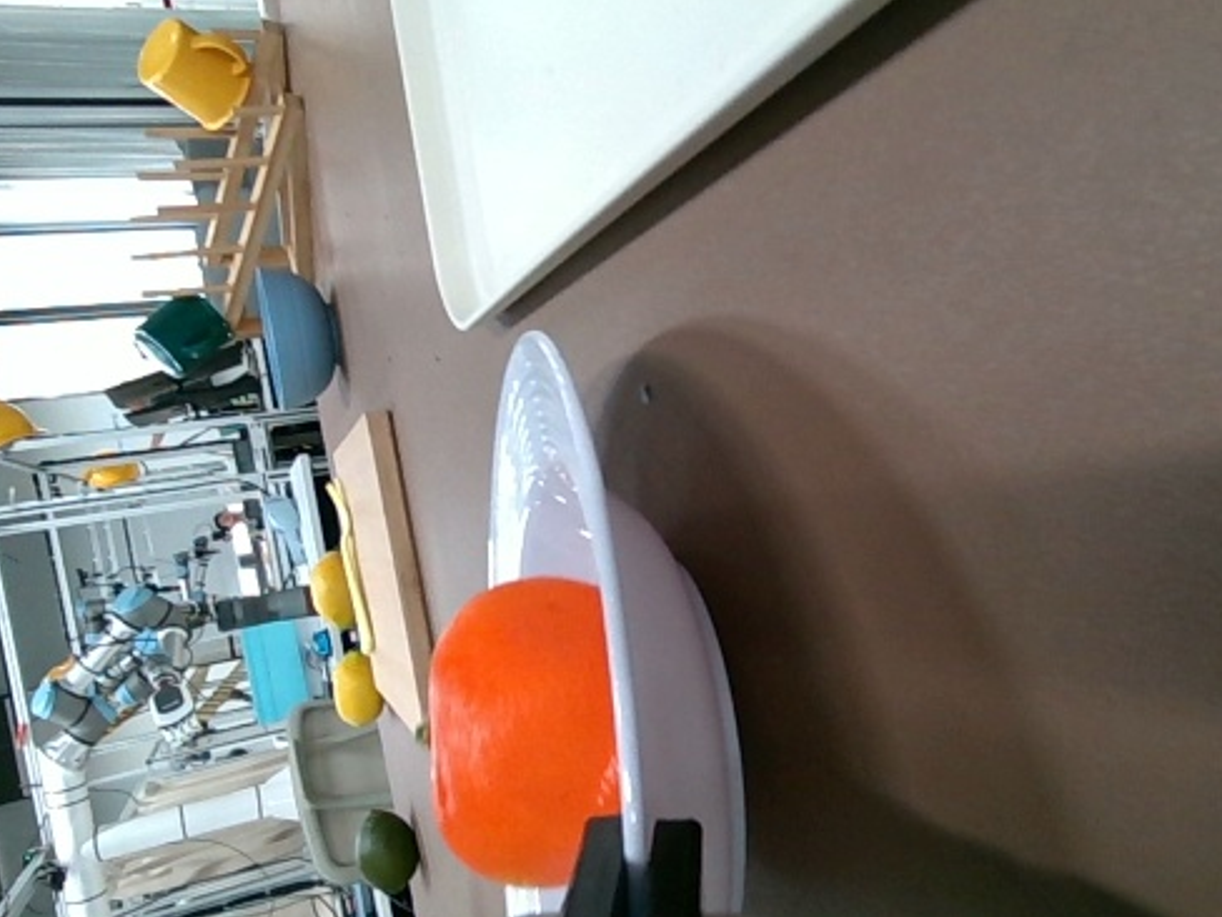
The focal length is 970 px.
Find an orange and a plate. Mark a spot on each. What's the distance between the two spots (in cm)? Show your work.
Orange: at (522, 705), depth ≈ 20.2 cm
Plate: at (562, 524), depth ≈ 27.0 cm
Offset across the image ≈ 3.7 cm
Depth offset = 27.0 - 20.2 = 6.8 cm
Straight-line distance = √(offset across the image² + depth offset²) = √(3.7² + 6.8²) = 7.7 cm
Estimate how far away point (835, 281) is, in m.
0.171
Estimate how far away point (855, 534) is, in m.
0.179
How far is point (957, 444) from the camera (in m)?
0.149
